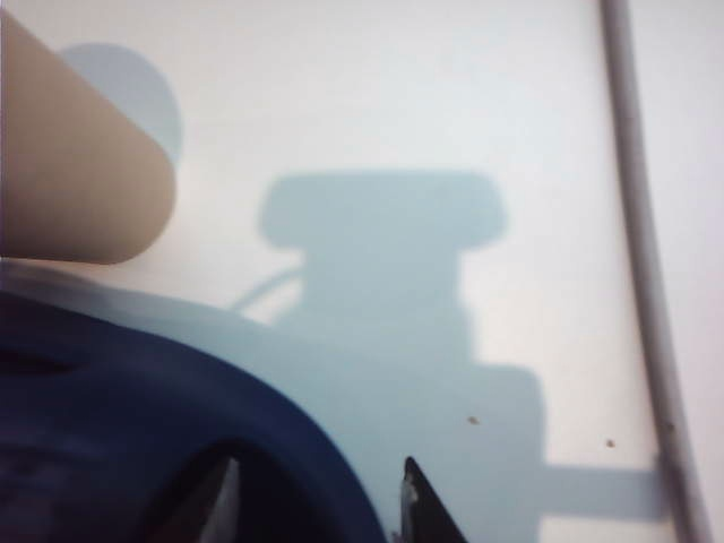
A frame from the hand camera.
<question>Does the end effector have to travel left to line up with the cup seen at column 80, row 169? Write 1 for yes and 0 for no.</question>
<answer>1</answer>
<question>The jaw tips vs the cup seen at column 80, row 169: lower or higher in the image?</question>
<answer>lower</answer>
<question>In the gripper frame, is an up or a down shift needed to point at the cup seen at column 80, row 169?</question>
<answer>up</answer>
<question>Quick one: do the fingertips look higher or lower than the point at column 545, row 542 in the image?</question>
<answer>higher</answer>
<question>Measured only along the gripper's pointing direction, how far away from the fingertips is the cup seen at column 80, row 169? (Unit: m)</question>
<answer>0.058</answer>
